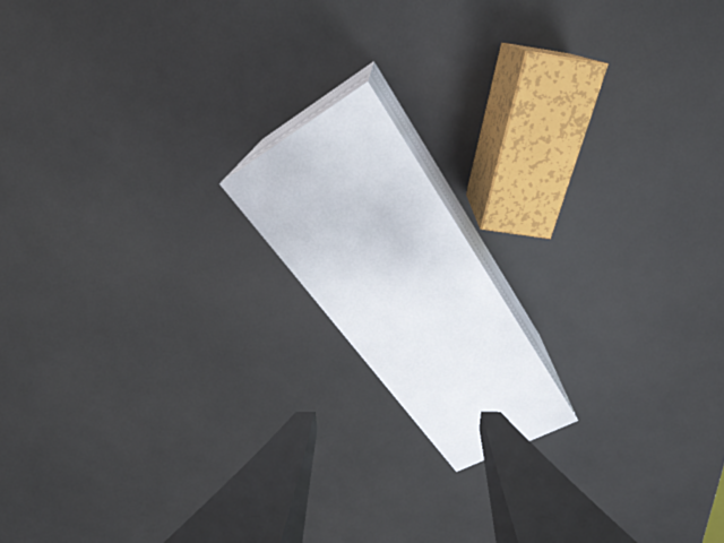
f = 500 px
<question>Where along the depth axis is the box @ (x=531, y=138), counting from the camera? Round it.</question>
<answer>The range from the camera to the box @ (x=531, y=138) is 17 centimetres.</answer>
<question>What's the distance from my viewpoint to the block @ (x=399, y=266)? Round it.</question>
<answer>The distance from the camera to the block @ (x=399, y=266) is 18 centimetres.</answer>
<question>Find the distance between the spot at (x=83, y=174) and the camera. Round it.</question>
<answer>Relative to the camera, the spot at (x=83, y=174) sits at a depth of 23 centimetres.</answer>
